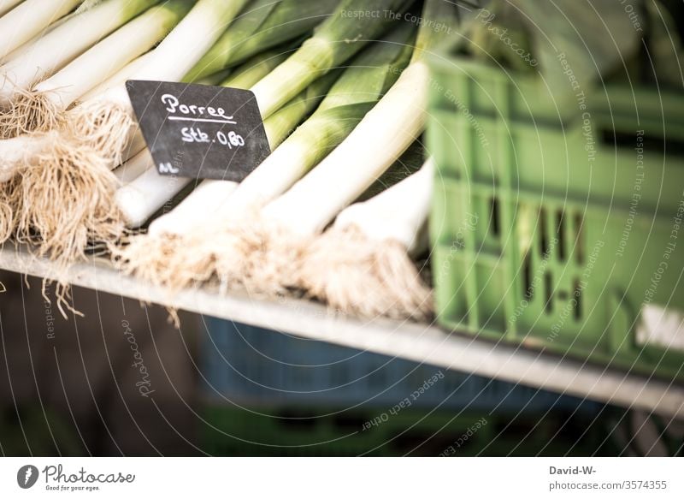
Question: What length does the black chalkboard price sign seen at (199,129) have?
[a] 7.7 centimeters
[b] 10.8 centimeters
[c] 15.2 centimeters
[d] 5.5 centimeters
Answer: b

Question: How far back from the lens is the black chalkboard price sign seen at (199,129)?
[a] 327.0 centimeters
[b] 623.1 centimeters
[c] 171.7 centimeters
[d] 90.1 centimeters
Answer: d

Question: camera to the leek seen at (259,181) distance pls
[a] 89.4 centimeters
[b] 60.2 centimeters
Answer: a

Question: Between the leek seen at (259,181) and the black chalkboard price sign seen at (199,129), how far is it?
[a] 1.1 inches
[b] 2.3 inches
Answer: b

